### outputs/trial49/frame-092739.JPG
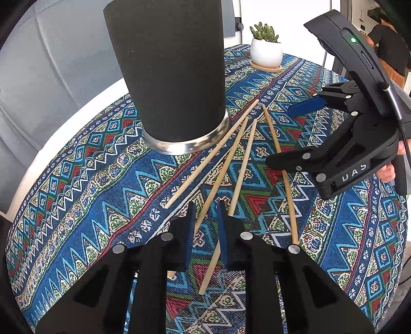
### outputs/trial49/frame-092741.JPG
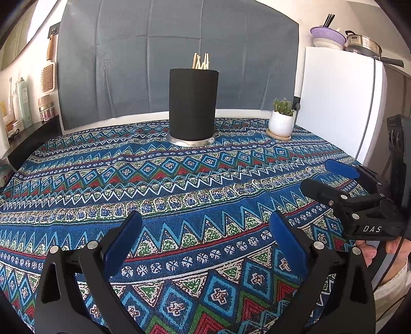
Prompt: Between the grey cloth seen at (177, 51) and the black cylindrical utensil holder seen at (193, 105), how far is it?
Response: 14.9 in or so.

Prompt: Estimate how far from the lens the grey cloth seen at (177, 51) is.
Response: Close to 18.5 in.

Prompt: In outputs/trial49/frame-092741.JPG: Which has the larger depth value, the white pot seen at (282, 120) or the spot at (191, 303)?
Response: The white pot seen at (282, 120) is deeper.

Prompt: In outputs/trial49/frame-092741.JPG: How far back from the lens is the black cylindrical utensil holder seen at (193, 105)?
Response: About 11.1 in from the camera.

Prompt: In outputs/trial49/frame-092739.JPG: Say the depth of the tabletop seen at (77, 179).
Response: Its depth is about 6.4 in.

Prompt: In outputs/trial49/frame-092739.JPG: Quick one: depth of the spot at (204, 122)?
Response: That's 6.0 in.

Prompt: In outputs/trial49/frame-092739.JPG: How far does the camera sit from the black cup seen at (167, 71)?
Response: I'd say 4.0 in.

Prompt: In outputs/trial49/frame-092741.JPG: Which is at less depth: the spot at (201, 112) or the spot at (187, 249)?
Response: The spot at (187, 249) sits closer.

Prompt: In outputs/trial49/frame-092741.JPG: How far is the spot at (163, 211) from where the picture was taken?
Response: Looks like 7.1 in.

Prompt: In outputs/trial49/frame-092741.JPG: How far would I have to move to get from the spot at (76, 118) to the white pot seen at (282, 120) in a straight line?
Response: Roughly 28.6 in.

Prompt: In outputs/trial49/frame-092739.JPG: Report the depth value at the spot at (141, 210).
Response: Maybe 5.3 in.

